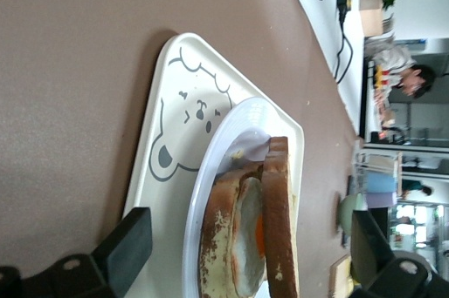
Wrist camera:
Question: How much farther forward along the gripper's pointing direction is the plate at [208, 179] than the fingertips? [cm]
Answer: About 7.6 cm.

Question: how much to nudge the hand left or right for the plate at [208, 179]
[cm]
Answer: Left 3.6 cm.

